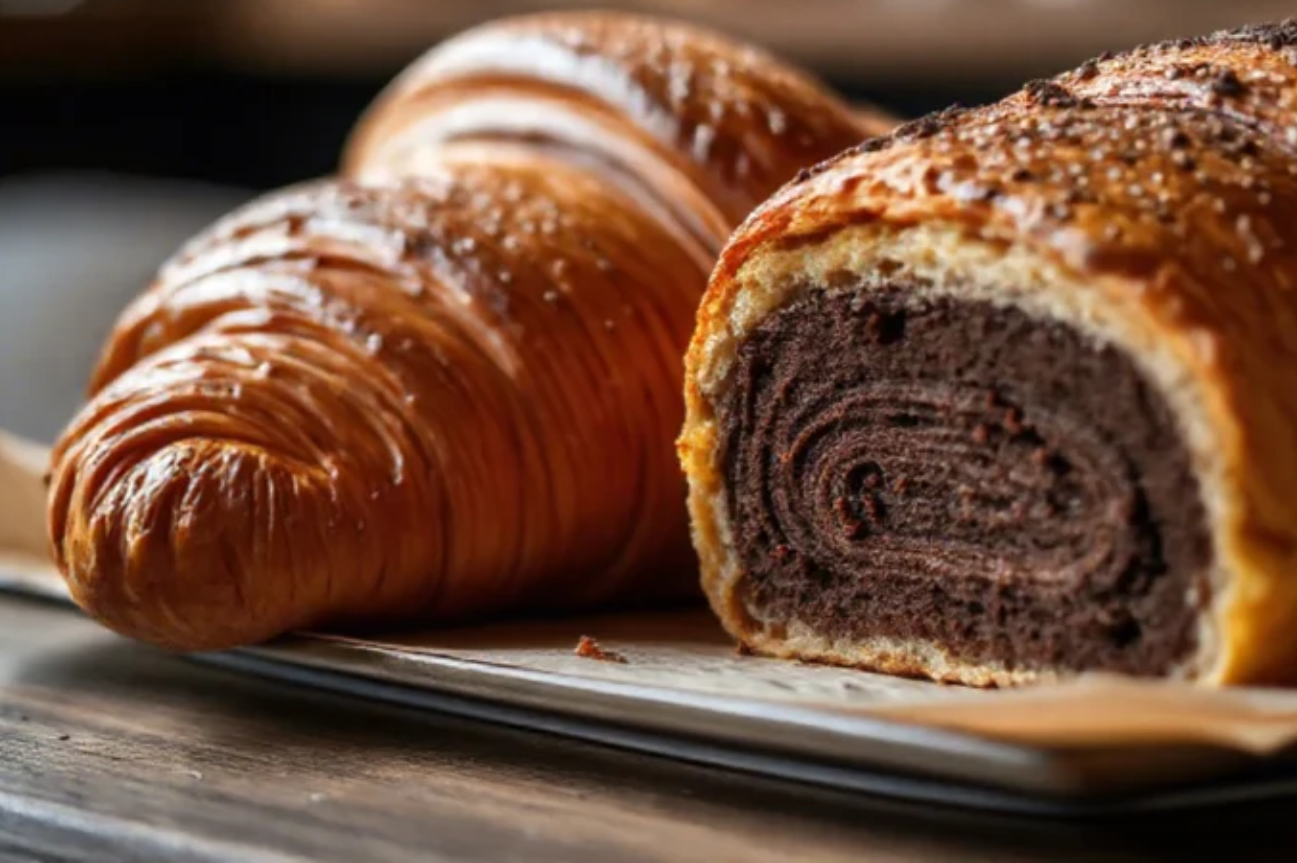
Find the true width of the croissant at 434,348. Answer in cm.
Around 6.5 centimeters, I'd say.
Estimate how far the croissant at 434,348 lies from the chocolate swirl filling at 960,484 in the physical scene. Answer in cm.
About 7.9 centimeters, straight-line.
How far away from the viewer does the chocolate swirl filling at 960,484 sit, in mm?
Depth: 345 millimeters.
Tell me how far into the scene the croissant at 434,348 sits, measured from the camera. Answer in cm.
Roughly 39.2 centimeters.
